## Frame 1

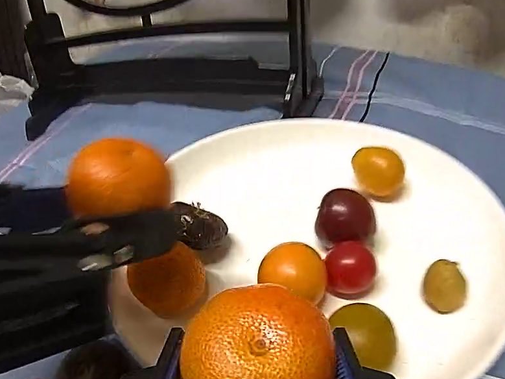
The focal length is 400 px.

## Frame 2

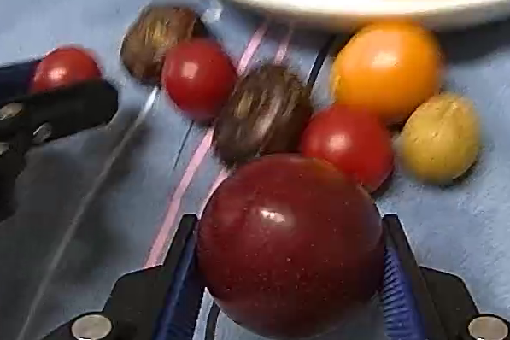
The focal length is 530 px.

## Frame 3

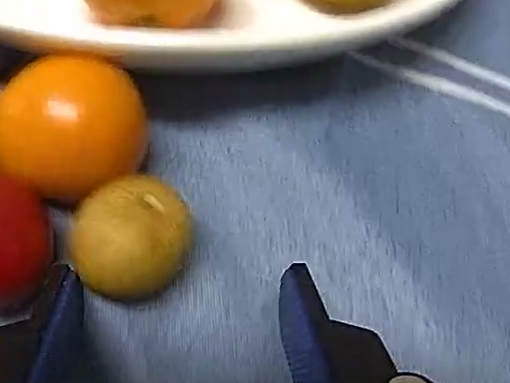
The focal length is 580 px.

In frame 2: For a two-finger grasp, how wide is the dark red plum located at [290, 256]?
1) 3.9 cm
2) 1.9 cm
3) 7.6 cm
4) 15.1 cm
1
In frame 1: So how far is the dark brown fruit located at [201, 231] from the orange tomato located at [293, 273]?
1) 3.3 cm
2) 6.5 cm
2
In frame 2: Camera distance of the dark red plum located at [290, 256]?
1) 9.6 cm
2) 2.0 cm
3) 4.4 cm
1
